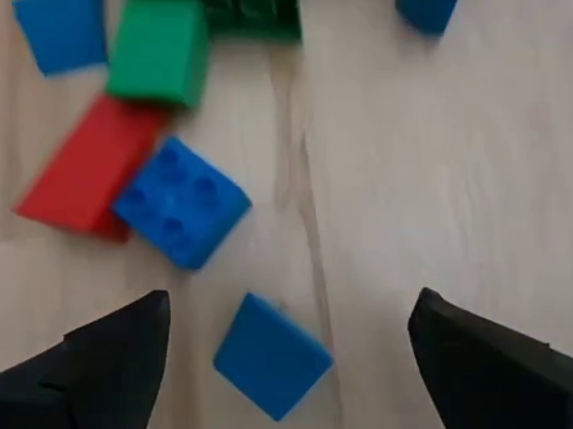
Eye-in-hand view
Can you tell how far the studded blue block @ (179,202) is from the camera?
13.9 centimeters.
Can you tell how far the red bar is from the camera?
15.1 centimeters.
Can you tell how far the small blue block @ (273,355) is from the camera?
13.4 centimeters.
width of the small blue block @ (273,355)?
3.2 centimeters.
